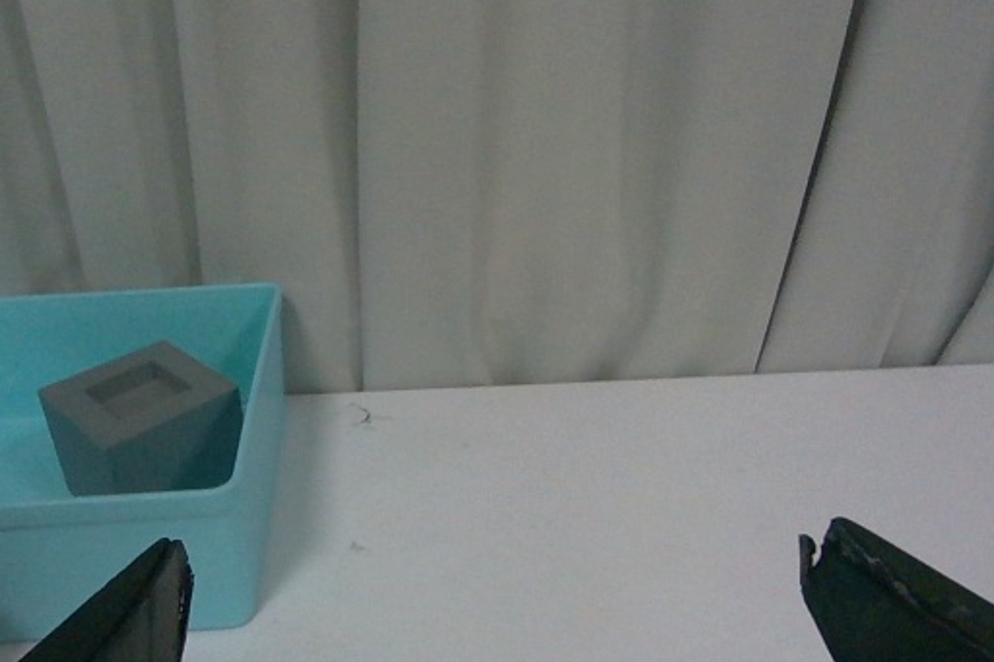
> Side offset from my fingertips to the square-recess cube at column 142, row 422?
Maybe 0.160 m to the left.
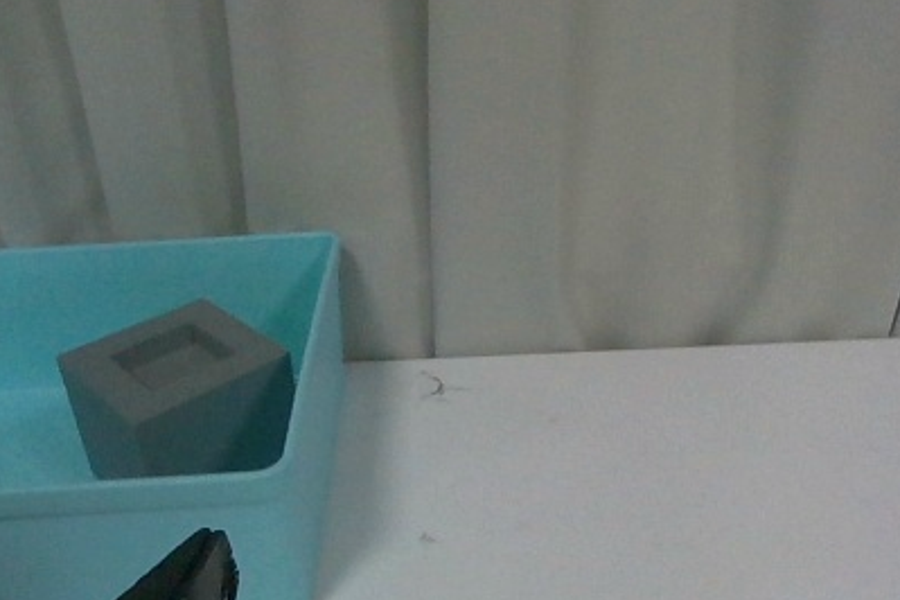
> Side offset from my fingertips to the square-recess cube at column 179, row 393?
Maybe 0.160 m to the left.
